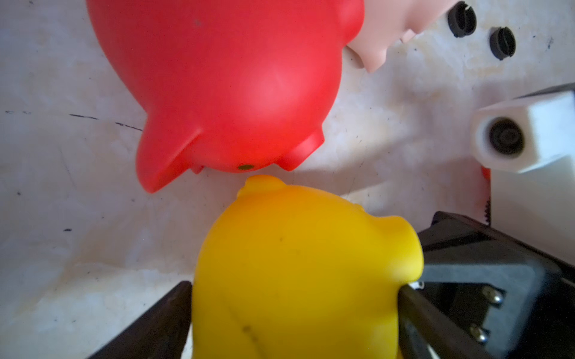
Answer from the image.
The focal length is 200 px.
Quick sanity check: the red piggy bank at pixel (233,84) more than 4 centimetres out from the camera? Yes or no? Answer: Yes
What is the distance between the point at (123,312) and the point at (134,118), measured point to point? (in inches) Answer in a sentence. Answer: In the real scene, the point at (123,312) and the point at (134,118) are separated by 4.7 inches, point to point.
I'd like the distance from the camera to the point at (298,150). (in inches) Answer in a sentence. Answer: The range from the camera to the point at (298,150) is 3.8 inches.
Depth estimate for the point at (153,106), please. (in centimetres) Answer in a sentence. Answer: The distance between the lens and the point at (153,106) is 7.1 centimetres.
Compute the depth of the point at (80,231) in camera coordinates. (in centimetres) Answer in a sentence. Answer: The point at (80,231) appears at a camera distance of 12.6 centimetres.
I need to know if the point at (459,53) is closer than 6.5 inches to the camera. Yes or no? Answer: No
